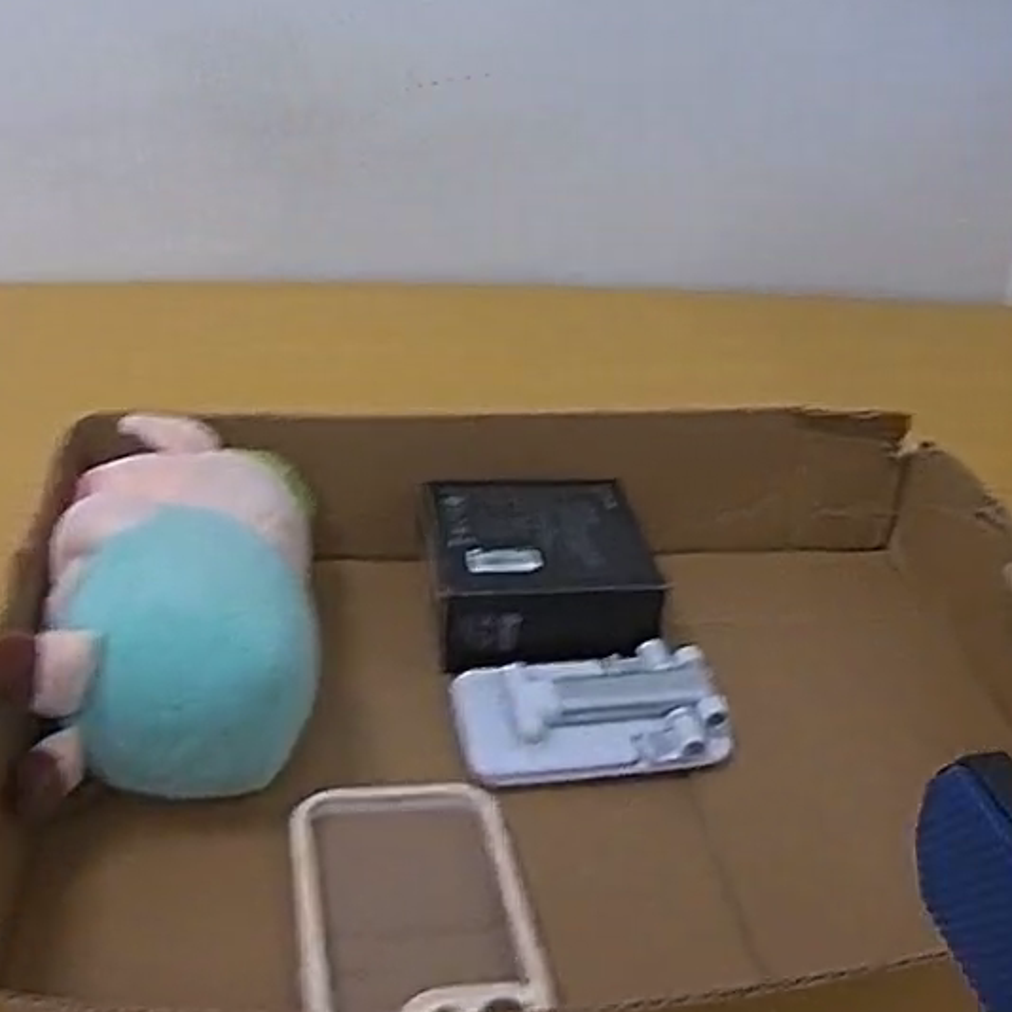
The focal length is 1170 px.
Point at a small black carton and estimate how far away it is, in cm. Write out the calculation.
Location: (542, 569)
Edges: (435, 578), (652, 555)
Size in pixels = sqrt((652 - 435)^2 + (578 - 555)^2) = 218 px
True size ≈ 9.9 cm
Depth = focal length * true size / size in pixels = 1170 * 9.9 / 218 = 53.1 cm
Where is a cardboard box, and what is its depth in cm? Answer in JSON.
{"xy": [741, 946], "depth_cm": 36.6}
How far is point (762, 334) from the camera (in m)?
0.95
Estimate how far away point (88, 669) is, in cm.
36.5
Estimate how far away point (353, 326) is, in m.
0.90
